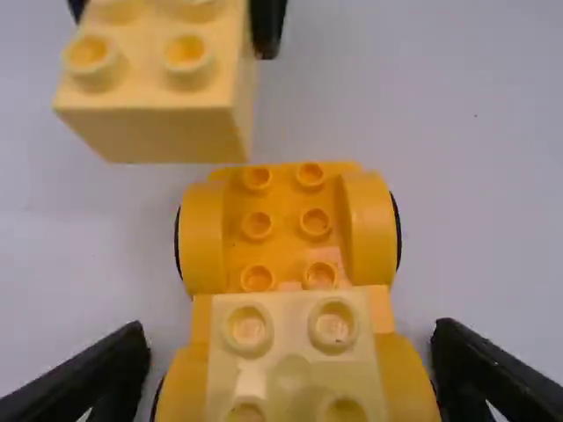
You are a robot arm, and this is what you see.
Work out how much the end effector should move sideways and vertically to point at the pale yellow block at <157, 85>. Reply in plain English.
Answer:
Needs 2.4cm left and 6.7cm up to point at the pale yellow block at <157, 85>.
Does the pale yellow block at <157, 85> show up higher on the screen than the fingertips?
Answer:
Yes.
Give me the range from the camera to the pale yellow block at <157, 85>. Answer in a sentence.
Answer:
I'd estimate 6.0cm.
